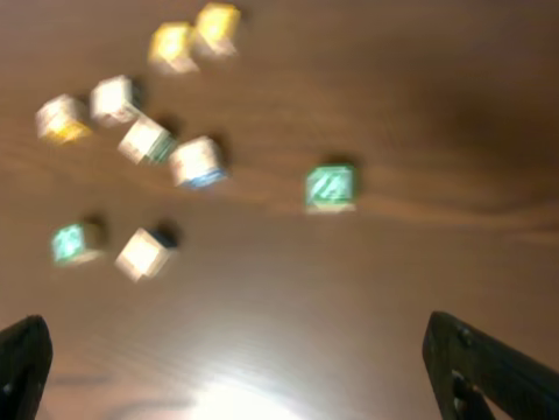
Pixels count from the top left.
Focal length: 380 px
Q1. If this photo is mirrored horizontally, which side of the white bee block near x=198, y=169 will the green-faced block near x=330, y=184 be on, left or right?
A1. left

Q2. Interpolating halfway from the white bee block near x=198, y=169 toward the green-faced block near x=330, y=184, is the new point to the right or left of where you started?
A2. right

